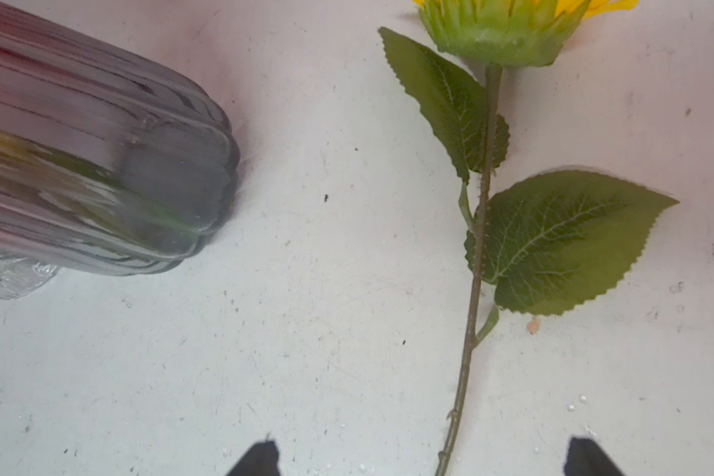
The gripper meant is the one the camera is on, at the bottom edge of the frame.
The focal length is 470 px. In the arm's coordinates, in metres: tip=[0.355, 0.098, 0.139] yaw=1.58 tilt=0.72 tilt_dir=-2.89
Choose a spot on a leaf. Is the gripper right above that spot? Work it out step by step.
Leaf: pixel (568, 221)
Going straight down, the gripper lands at: (486, 383)
Gap right in the image ≈ 0.040 m
Gap up in the image ≈ 0.066 m
Image right, in the arm's axes = (cos(yaw), sin(yaw)) = (cos(1.58), sin(1.58)) = (-0.009, 1.000)
Image up, in the arm's axes = (-sin(yaw), cos(yaw)) = (-1.000, -0.009)
Move = gap right × image right + gap up × image up = 0.040 × (-0.009, 1.000) + 0.066 × (-1.000, -0.009) = (-0.066, 0.039) m
New position = tip + move = (0.355, 0.098) + (-0.066, 0.039) = (0.289, 0.137) m
Distance to move = √((-0.066)² + 0.039²) = 0.077 m
Lined up (within 0.02 m)? 0.077 ≥ 0.02, so no
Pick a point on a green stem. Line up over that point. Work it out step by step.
Green stem: pixel (493, 70)
Going straight down, the gripper lands at: (486, 383)
Gap right in the image ≈ 0.009 m
Gap up in the image ≈ 0.133 m
Image right, in the arm's axes = (cos(yaw), sin(yaw)) = (cos(1.58), sin(1.58)) = (-0.009, 1.000)
Image up, in the arm's axes = (-sin(yaw), cos(yaw)) = (-1.000, -0.009)
Move = gap right × image right + gap up × image up = 0.009 × (-0.009, 1.000) + 0.133 × (-1.000, -0.009) = (-0.133, 0.008) m
New position = tip + move = (0.355, 0.098) + (-0.133, 0.008) = (0.222, 0.106) m
Distance to move = √((-0.133)² + 0.008²) = 0.133 m
Lined up before the move (within 0.02 m)? 0.133 ≥ 0.02, so no
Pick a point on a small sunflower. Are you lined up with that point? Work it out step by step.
Small sunflower: pixel (502, 12)
Going straight down, the gripper lands at: (486, 383)
Gap right in the image ≈ 0.015 m
Gap up in the image ≈ 0.137 m
Image right, in the arm's axes = (cos(yaw), sin(yaw)) = (cos(1.58), sin(1.58)) = (-0.009, 1.000)
Image up, in the arm's axes = (-sin(yaw), cos(yaw)) = (-1.000, -0.009)
Move = gap right × image right + gap up × image up = 0.015 × (-0.009, 1.000) + 0.137 × (-1.000, -0.009) = (-0.137, 0.014) m
New position = tip + move = (0.355, 0.098) + (-0.137, 0.014) = (0.218, 0.112) m
Distance to move = √((-0.137)² + 0.014²) = 0.138 m
Lined up (within 0.02 m)? 0.138 ≥ 0.02, so no
